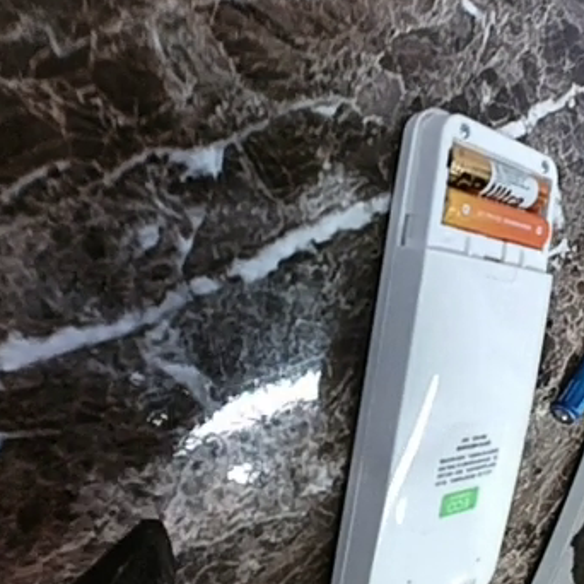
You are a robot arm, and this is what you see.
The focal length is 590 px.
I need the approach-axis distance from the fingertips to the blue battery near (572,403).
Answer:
9.3cm ahead.
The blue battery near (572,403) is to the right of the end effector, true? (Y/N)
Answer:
Y
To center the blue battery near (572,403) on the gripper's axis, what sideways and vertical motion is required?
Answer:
The gripper should go 7.2cm right and 4.6cm down.
